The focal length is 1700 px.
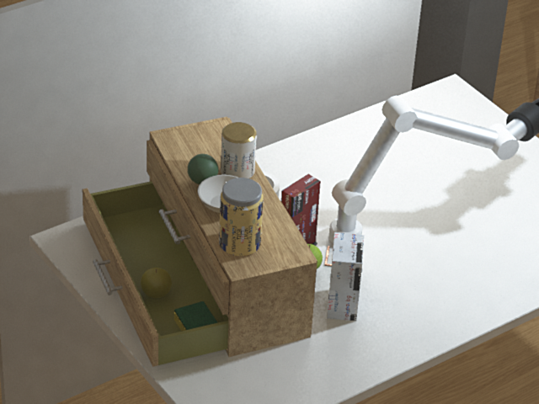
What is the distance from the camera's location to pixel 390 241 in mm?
3848

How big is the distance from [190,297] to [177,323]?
9.1cm

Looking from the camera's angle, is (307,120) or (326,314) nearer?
(326,314)

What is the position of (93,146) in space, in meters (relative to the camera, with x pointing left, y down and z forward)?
(0.416, -0.132, 4.017)

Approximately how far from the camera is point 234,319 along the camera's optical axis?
347.4cm

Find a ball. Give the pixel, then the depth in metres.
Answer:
(202, 167), 3.596 metres

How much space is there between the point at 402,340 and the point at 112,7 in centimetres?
98.8

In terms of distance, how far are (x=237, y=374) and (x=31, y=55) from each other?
858 mm

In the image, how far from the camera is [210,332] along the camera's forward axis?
3495 mm

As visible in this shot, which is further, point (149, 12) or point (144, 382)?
point (144, 382)

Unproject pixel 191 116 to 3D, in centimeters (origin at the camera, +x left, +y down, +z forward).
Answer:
(19.0, -20.9, 415.6)

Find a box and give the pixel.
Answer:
(303, 205)

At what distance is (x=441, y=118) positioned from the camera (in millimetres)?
3696

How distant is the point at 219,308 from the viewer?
3.623m

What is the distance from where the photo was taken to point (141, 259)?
3.745 meters

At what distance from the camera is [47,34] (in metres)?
3.748

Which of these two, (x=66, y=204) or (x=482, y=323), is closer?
(x=482, y=323)

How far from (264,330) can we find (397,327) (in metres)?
0.303

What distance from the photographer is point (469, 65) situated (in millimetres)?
5002
